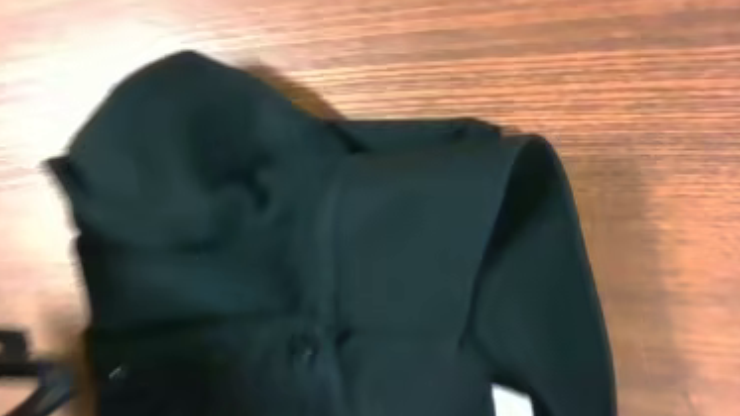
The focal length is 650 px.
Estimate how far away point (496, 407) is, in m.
0.246
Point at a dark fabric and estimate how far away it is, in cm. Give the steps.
Pixel: (334, 264)
Edges: (90, 329), (599, 317)
Apparent span = sqrt((599 - 90)**2 + (329 - 317)**2) = 509 px
True span ~ 21.4 cm
Distance = focal length * true span / apparent span = 650 * 21.4 / 509 = 27.3 cm
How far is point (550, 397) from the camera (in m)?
0.241
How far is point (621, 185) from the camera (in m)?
0.257
